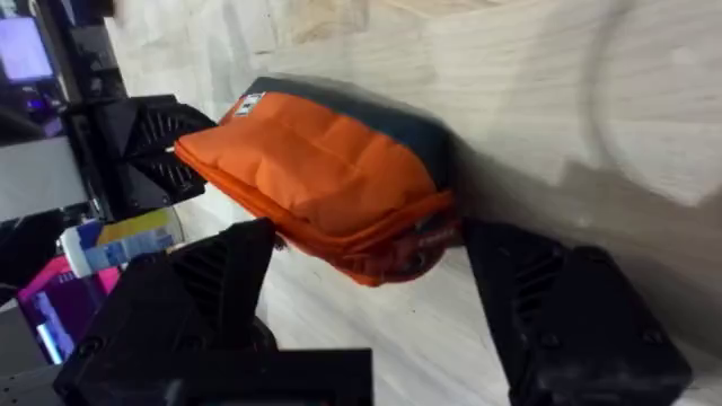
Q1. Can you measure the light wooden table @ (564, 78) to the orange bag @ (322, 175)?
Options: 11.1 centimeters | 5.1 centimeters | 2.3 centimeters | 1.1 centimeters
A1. 11.1 centimeters

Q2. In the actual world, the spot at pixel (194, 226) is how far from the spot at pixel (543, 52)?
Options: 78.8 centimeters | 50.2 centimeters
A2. 78.8 centimeters

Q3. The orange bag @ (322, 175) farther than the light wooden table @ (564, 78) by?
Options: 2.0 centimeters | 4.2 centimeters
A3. 4.2 centimeters

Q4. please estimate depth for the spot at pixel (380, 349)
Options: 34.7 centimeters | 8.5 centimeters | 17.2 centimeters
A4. 34.7 centimeters

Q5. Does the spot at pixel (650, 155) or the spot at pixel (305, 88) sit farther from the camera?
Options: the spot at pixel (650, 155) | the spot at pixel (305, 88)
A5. the spot at pixel (305, 88)

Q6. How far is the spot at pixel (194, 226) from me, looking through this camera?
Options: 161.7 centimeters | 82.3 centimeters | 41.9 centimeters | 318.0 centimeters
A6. 82.3 centimeters

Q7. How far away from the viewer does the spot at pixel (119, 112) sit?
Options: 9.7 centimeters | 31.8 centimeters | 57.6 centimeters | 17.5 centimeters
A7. 31.8 centimeters

